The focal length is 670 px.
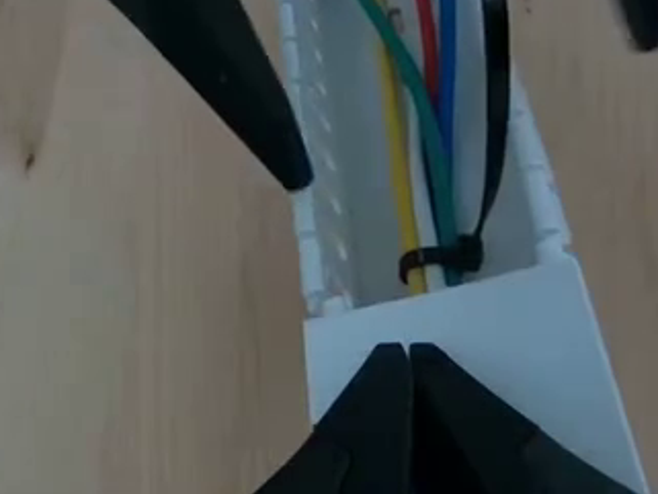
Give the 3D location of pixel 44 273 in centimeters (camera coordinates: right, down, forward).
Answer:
(-8.9, 0.8, 20.8)

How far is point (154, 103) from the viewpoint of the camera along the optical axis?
0.779ft

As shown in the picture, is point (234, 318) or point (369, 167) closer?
point (369, 167)

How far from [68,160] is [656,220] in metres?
0.185

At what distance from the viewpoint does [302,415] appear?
164 millimetres

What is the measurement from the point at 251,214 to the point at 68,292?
2.39 inches

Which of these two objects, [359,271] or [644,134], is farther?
[644,134]

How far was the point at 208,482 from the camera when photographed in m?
0.164

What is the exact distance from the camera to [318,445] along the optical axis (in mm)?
70

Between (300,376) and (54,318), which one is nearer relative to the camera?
(300,376)

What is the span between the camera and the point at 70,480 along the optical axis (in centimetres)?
17.2

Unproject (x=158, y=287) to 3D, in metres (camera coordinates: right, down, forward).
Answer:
(-0.050, 0.012, 0.197)

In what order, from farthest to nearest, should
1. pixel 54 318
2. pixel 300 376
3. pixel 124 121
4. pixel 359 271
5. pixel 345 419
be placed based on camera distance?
pixel 124 121
pixel 54 318
pixel 300 376
pixel 359 271
pixel 345 419

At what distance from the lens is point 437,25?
138mm

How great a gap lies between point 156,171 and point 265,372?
0.275ft

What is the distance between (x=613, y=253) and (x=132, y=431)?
0.429 ft

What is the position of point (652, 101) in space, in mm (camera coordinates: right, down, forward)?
(85, -38, 174)

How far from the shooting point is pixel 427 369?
92 millimetres

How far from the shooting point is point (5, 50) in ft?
0.891

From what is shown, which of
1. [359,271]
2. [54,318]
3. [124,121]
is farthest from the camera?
[124,121]

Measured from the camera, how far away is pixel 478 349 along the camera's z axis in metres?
0.103

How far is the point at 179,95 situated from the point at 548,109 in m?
0.127

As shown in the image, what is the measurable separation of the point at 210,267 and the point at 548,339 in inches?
4.59
